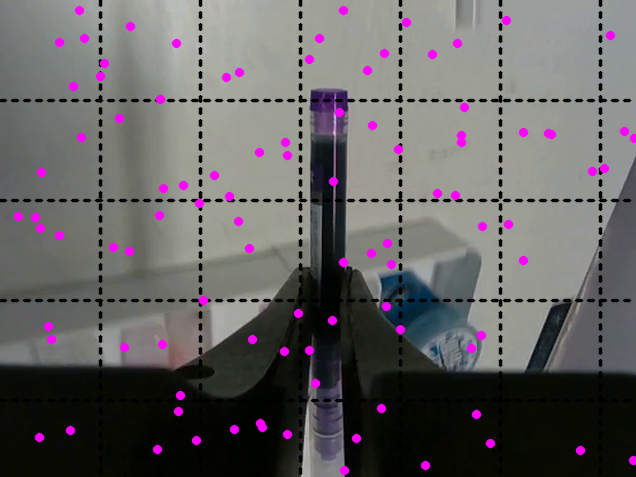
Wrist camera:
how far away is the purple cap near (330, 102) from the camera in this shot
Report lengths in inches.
4.8 inches
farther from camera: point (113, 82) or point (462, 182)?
point (462, 182)
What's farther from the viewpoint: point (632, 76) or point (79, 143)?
point (632, 76)
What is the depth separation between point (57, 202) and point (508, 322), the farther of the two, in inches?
8.8 inches
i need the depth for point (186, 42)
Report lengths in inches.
9.1 inches
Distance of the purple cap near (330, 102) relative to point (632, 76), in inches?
14.6 inches
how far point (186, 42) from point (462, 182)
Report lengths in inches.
8.3 inches
